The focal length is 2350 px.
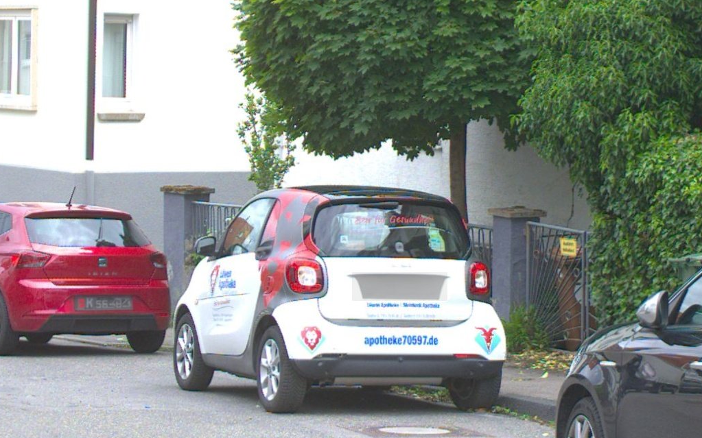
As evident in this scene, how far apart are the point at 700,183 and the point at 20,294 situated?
287 inches

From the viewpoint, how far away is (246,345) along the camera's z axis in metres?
16.7

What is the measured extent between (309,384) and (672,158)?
369 centimetres

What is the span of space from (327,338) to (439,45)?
19.5 ft

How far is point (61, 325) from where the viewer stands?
2153 cm

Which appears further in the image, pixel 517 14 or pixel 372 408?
pixel 517 14

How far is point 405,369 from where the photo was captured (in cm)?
1574

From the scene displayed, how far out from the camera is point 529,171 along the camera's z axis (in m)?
24.4

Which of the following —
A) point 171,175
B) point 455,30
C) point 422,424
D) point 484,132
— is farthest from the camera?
point 171,175

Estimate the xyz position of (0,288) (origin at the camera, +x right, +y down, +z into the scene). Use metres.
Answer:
(-3.29, 0.64, 22.01)

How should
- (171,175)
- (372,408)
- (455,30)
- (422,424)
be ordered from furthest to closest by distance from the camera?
(171,175)
(455,30)
(372,408)
(422,424)

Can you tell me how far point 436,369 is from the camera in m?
15.8

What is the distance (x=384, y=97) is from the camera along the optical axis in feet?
70.2

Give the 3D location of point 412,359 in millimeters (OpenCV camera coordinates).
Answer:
(415, 934, 15771)

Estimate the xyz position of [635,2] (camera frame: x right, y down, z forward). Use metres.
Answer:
(2.17, -1.65, 18.01)

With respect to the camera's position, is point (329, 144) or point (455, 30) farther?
point (329, 144)

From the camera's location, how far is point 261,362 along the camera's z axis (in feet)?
54.7

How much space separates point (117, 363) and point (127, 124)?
11176 mm

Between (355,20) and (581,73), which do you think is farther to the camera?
(355,20)

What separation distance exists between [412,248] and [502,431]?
1.46 meters

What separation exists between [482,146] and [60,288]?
4.40 metres

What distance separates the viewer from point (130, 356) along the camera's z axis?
21.5 metres

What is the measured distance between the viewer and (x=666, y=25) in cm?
1776
